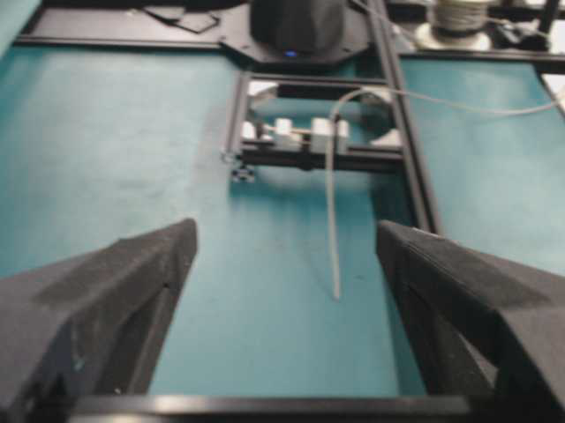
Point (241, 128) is 1.3 inches above the tabletop.
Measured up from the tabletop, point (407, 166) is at 1.2 inches.
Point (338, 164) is 0.9 inches above the tabletop.
